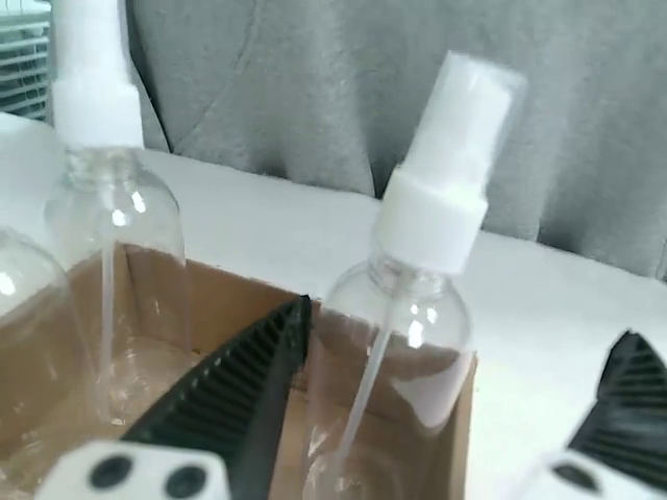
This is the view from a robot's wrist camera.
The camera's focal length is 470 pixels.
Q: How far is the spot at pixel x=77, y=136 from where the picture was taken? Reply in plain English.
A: The photo places the spot at pixel x=77, y=136 at a depth of 5.8 inches.
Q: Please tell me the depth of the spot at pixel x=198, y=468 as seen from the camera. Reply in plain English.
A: The camera sees the spot at pixel x=198, y=468 at a depth of 2.9 inches.
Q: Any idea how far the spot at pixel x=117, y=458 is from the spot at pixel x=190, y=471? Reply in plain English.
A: Taking depth into account, the spot at pixel x=117, y=458 and the spot at pixel x=190, y=471 are 0.5 inches apart.
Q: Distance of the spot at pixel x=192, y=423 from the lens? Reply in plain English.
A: Seen from the camera, the spot at pixel x=192, y=423 lies at a depth of 3.4 inches.
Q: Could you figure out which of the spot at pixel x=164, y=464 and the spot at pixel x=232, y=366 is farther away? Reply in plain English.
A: From the camera's viewpoint, the farther of the spot at pixel x=164, y=464 and the spot at pixel x=232, y=366 is the spot at pixel x=232, y=366.
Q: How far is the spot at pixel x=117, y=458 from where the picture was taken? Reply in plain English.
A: In this image, the depth of the spot at pixel x=117, y=458 is roughly 2.9 inches.
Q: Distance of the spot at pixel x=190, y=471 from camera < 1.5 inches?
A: No.
